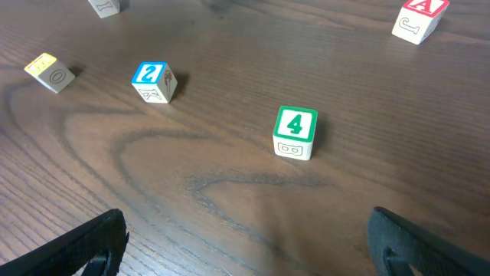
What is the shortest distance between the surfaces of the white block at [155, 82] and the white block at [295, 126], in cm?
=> About 11.8 centimetres.
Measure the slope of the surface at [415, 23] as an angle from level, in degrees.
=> About 88°.
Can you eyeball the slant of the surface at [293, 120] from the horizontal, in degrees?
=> About 1°.
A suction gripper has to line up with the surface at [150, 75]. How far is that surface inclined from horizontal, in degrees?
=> About 0°.
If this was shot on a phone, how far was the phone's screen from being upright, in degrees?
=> About 59°.
